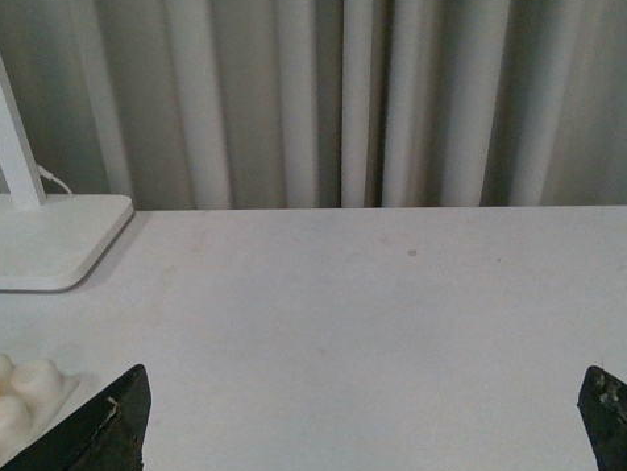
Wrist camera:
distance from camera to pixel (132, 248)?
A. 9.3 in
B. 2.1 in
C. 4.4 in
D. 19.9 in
D. 19.9 in
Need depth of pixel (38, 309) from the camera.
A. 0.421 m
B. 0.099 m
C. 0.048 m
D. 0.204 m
A. 0.421 m
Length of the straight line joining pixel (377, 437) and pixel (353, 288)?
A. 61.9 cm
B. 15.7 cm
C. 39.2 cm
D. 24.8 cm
B. 15.7 cm
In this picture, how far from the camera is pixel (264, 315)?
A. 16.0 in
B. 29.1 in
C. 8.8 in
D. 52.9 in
A. 16.0 in
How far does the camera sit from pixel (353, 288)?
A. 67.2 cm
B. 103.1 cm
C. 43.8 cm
C. 43.8 cm
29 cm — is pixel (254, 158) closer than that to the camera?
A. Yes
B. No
B. No
